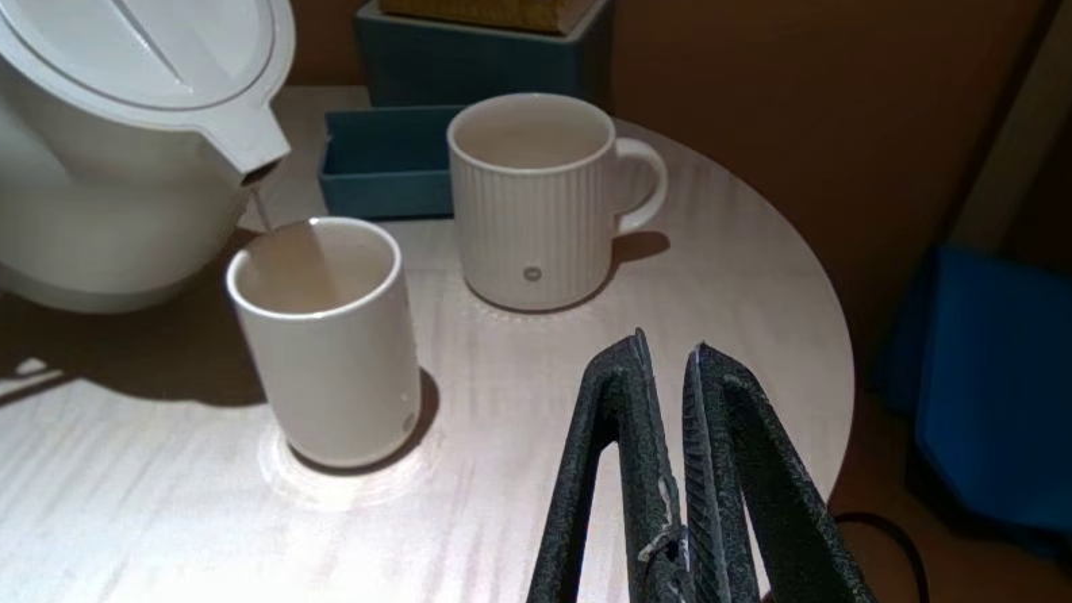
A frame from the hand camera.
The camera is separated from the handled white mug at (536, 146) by 507 mm.
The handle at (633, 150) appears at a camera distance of 478 mm.
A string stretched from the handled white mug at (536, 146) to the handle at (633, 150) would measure 64 mm.
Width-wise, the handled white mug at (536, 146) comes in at 122 mm.
